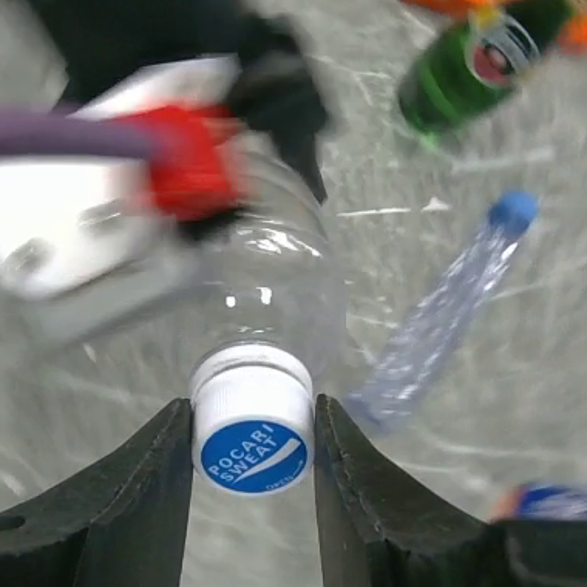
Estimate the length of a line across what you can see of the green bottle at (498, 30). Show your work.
Actual size ≈ 5.2 cm
Edges: (477, 9), (534, 66)
Size in pixels = √((534 − 477)² + (66 − 9)²) = 81 px
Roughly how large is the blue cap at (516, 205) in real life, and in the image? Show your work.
Actual size ≈ 3.3 cm
Edges: (501, 228), (526, 192)
Size in pixels = √((526 − 501)² + (228 − 192)²) = 44 px
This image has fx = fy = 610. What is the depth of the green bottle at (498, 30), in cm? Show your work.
Depth = focal length × actual size / size in pixels = 610 × 5.2 / 81 = 39.2 cm
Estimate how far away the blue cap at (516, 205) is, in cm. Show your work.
Depth = focal length × actual size / size in pixels = 610 × 3.3 / 44 = 45.8 cm
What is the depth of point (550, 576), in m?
0.032
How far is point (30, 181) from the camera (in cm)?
12.9
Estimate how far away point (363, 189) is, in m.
0.481
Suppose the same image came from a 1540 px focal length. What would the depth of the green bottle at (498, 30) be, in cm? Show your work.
Depth = focal length × actual size / size in pixels = 1540 × 5.2 / 81 = 98.9 cm
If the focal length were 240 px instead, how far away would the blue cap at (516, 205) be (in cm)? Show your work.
Depth = focal length × actual size / size in pixels = 240 × 3.3 / 44 = 18.0 cm
